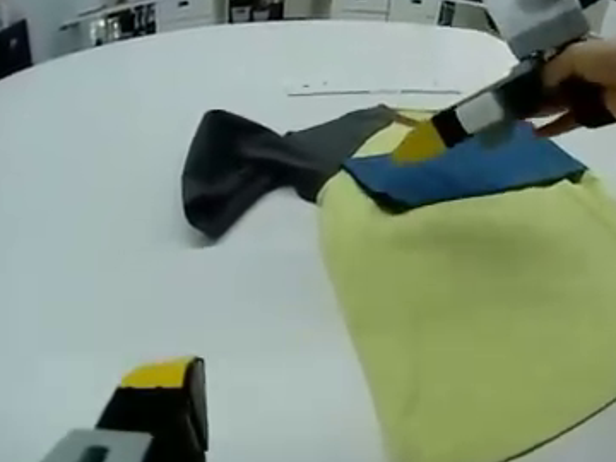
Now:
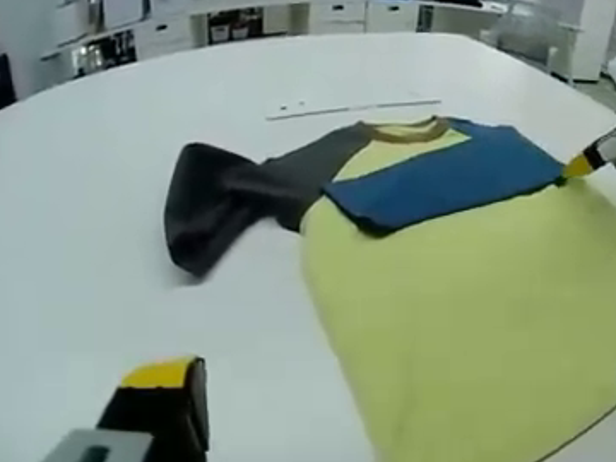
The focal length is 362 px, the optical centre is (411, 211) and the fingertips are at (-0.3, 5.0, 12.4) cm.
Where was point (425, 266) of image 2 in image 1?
[439, 245]
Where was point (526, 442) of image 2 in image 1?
[527, 426]
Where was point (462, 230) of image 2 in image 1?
[475, 214]
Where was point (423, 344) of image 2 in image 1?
[434, 322]
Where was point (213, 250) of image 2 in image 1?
[231, 213]
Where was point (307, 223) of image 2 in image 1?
[324, 195]
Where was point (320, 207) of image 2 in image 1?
[339, 181]
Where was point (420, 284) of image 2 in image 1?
[433, 262]
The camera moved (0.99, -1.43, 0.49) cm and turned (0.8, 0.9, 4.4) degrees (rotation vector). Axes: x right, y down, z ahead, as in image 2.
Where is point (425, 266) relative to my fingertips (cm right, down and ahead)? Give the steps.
Match in image 1: (439, 245)
Lens distortion: small
Corrected for the turn = (439, 245) rotated by (-0.8, -0.9, -4.4) degrees = (436, 248)
Disparity in y = 248 - 266 = -18 px
Pixels from centre = 248 - 211 = 37 px
Depth = (focal length * move down - pixels from centre * move ahead) / disparity = (362 * (-1.43) - 37 * 0.49) / (-18) = (-517.66 - 18.13) / (-18) = -535.79 / (-18) = 29.8 cm
Right of the camera = (x - centre x) * depth / focal length = (425 - 411) * 29.8 / 362 = 1.2 cm
Down from the camera = (y - centre y) * depth / focal length = (266 - 211) * 29.8 / 362 = 4.5 cm
Offset = (right, down, depth) - fingertips = (1.2, 4.5, 29.8) - (-0.3, 5.0, 12.4) = (1.5, -0.5, 17.4) cm
Between the fingers? no
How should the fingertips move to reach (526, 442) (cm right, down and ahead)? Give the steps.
Match in image 1: (527, 426)
Lens distortion: too large to triangulate
Estimated depth ≈ 18.8 cm
Right of the camera ≈ 7.3 cm
Down from the camera ≈ 14.7 cm
Offset = (right, down, depth) - fingertips = (7.3, 14.7, 18.8) - (-0.3, 5.0, 12.4) = (7.6, 9.7, 6.4) cm
Between the fingers? no
